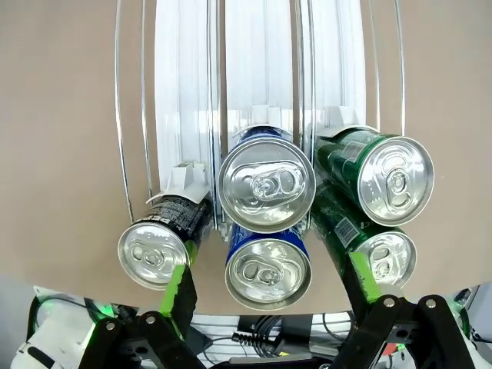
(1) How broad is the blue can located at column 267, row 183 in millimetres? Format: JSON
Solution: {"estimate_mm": 50}
